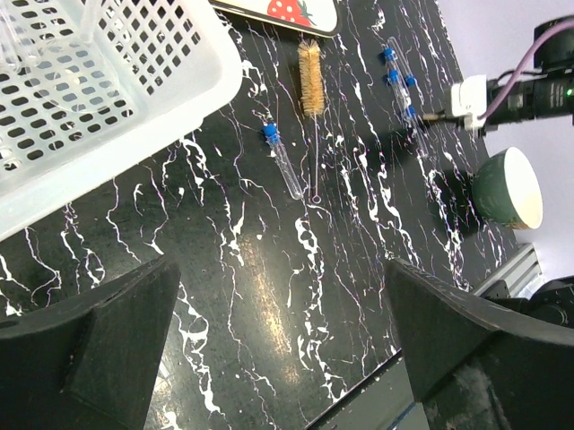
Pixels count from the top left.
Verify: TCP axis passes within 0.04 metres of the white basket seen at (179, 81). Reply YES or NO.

NO.

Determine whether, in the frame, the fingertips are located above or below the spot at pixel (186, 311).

Above.

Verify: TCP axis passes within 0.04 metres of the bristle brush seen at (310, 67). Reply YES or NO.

NO.

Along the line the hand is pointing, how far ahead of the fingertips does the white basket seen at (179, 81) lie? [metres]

0.179 metres.

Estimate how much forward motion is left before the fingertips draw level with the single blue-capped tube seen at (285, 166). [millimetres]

222 millimetres.

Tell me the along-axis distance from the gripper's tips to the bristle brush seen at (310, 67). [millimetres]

340 millimetres.

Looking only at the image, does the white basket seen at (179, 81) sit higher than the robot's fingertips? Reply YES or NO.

YES.

